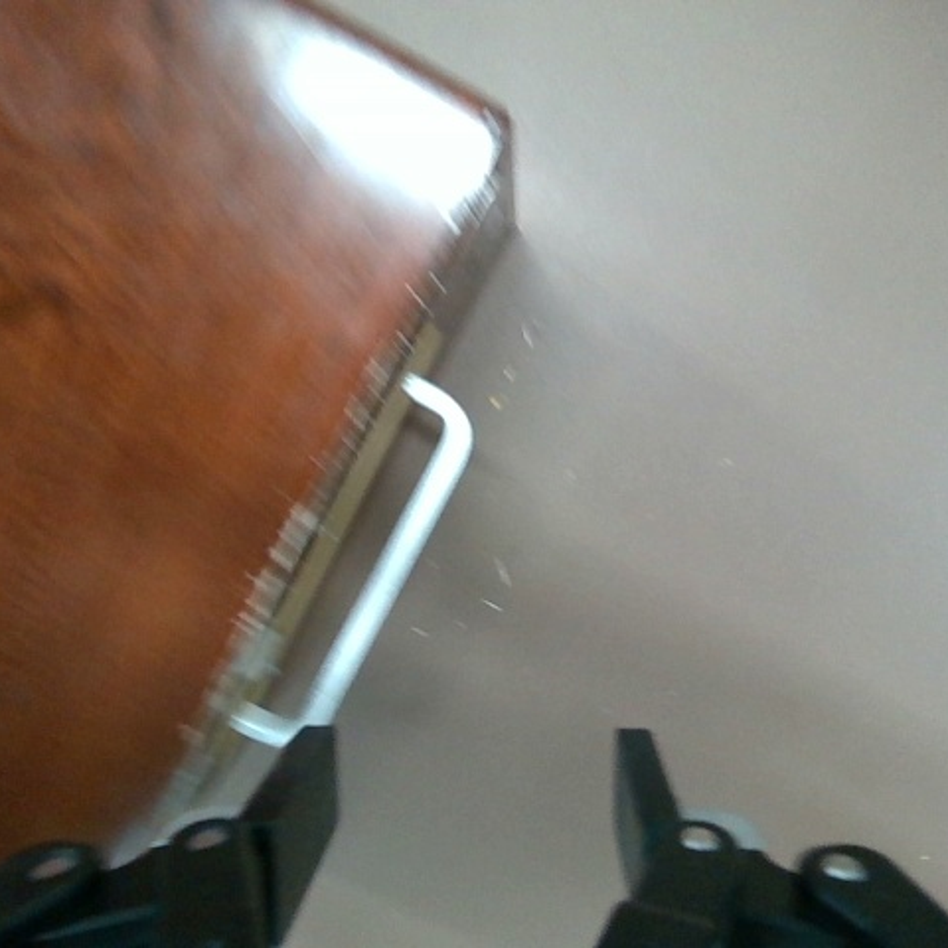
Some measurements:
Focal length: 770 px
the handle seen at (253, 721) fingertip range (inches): 7.4
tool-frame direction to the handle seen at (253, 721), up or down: down
